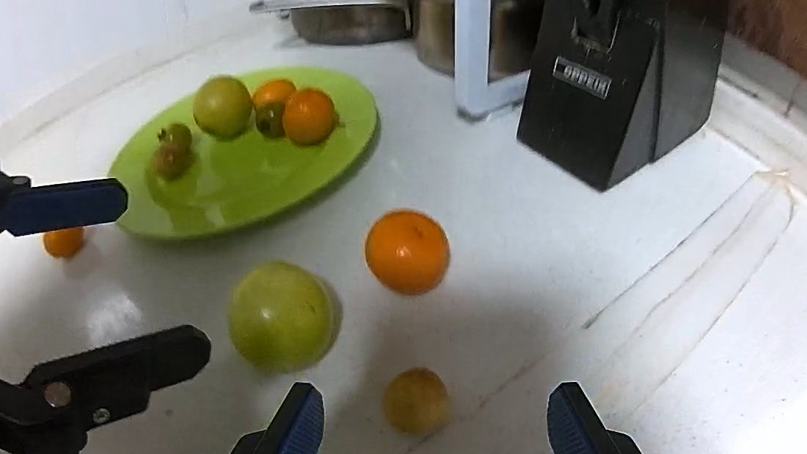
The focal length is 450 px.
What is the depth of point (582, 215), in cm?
27.0
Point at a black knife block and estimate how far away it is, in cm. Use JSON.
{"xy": [621, 56], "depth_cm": 22.4}
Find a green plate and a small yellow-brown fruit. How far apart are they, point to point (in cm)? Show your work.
Green plate: at (318, 160), depth ≈ 28.6 cm
Small yellow-brown fruit: at (416, 398), depth ≈ 17.0 cm
Gap in the image plane ≈ 14.0 cm
Depth gap = 28.6 − 17.0 = 11.6 cm
Straight-line distance = √(gap in the image plane² + depth gap²) = √(14.0² + 11.6²) = 18.2 cm
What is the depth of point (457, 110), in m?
0.352
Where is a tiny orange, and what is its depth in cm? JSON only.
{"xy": [61, 239], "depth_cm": 23.9}
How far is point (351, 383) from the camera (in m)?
0.198
